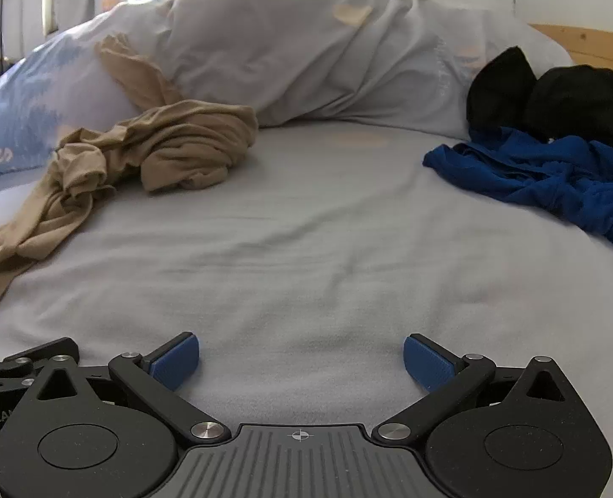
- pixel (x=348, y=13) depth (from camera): 47.5 cm
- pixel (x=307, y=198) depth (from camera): 27.0 cm
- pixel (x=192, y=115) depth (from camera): 28.3 cm
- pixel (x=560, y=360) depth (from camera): 12.2 cm
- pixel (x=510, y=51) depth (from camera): 38.9 cm
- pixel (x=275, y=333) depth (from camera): 14.9 cm
